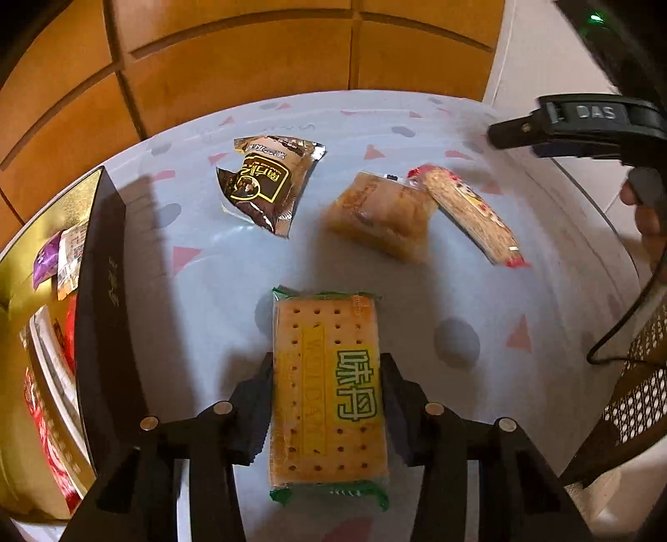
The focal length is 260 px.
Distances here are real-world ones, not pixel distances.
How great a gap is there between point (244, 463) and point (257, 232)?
0.482 feet

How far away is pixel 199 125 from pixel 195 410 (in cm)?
36.3

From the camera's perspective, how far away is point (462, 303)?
5.75 inches

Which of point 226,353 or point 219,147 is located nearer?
point 226,353

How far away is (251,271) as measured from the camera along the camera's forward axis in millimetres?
156

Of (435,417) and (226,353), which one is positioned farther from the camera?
(226,353)

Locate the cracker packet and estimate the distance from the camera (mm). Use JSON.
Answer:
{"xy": [327, 392], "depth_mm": 99}

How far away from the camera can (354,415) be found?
0.305 ft

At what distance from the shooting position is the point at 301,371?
0.340ft

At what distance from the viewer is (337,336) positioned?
0.113m

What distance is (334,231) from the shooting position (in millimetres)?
170

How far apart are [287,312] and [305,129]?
24.3cm

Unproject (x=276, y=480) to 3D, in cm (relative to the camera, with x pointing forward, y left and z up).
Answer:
(7.7, 2.1, -7.3)

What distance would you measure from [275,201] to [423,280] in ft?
0.370

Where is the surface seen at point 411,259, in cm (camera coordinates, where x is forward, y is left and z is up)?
(15.2, -5.0, 1.9)

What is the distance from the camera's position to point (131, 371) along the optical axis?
4.18 inches

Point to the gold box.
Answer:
[102, 292]

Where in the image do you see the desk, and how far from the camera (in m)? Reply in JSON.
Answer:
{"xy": [208, 267], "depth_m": 0.157}

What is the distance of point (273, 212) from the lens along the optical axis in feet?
0.553

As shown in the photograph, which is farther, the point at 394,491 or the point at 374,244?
the point at 374,244
